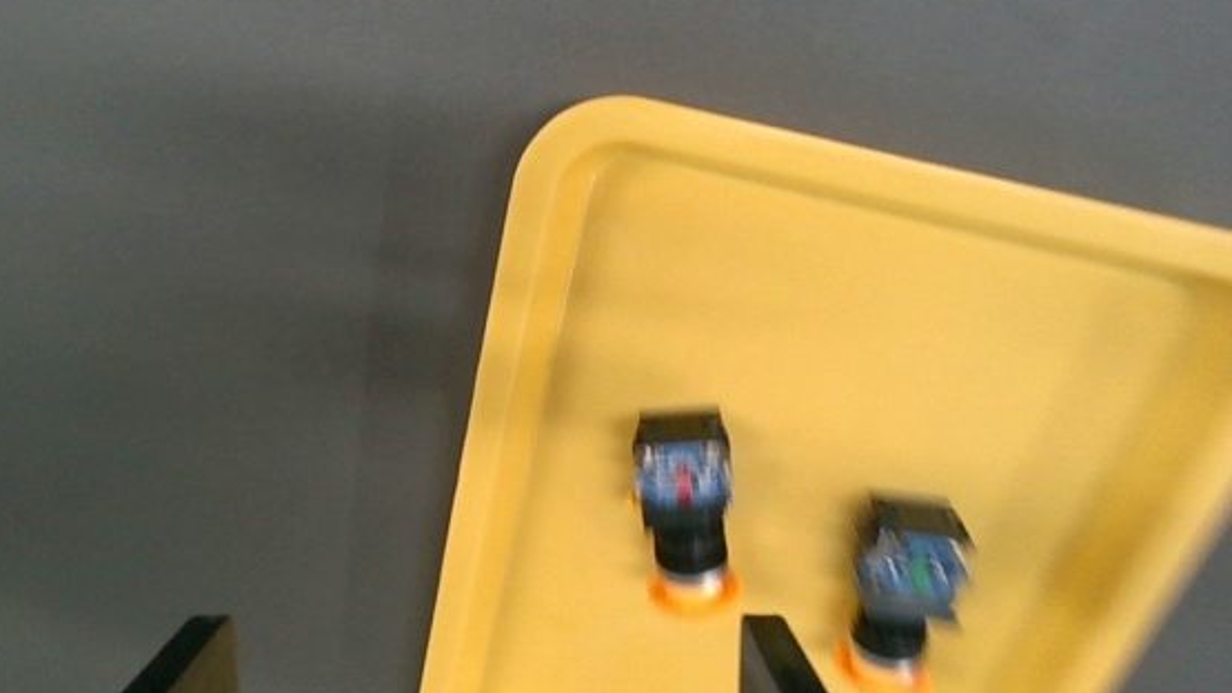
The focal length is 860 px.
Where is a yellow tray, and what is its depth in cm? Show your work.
Location: (1006, 349)
Opposite edges: (467, 435), (1176, 593)
Span in pixels = √((1176 − 467)² + (593 − 435)²) = 726 px
Physical span ≈ 26.9 cm
Distance = focal length × physical span ÷ span in pixels = 860 × 26.9 ÷ 726 = 31.9 cm
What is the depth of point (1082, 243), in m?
0.28
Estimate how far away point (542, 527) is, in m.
0.38
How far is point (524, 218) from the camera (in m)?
0.30
